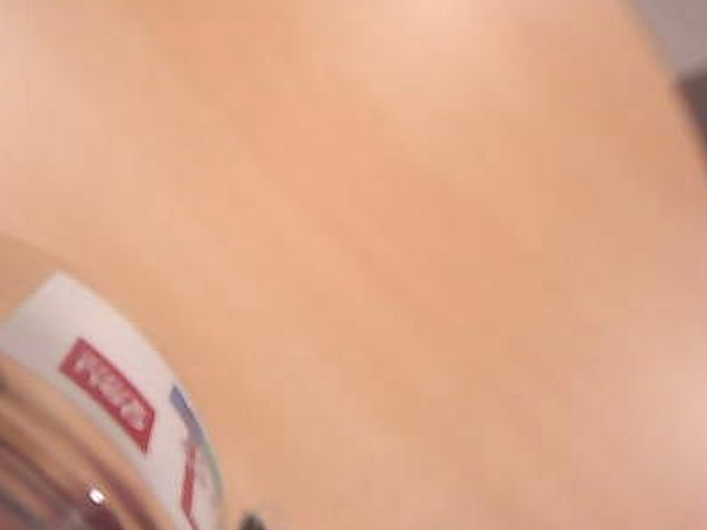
> I want to know how far the point at column 439, row 102 is from the camera. Answer in a sentence.
From the lens, the point at column 439, row 102 is about 37.6 centimetres away.
> Any idea how far the point at column 398, row 332 is from the point at column 238, row 144? Answer in a sentence.
The distance from the point at column 398, row 332 to the point at column 238, row 144 is 10.0 centimetres.
> Which is further off, the point at column 521, row 178 or the point at column 215, row 187? Answer in a sentence.
When the point at column 521, row 178 and the point at column 215, row 187 are compared by camera distance, the farther is the point at column 521, row 178.
